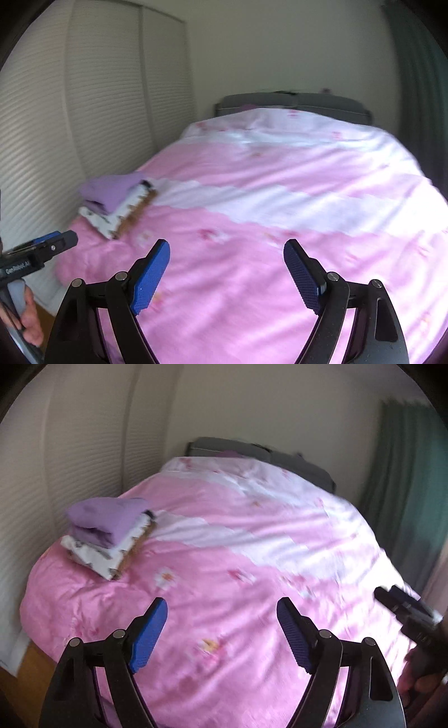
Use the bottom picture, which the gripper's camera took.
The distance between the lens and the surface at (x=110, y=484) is 1.215 meters.
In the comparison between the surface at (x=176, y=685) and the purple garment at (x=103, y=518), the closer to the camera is the surface at (x=176, y=685).
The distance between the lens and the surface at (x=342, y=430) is 1.446 meters.
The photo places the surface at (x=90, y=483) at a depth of 0.948 meters.
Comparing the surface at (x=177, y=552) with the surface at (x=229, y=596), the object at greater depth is the surface at (x=177, y=552).
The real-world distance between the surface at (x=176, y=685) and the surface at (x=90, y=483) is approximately 1.405 meters.
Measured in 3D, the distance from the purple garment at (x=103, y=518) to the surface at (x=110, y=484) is 1.288 meters.
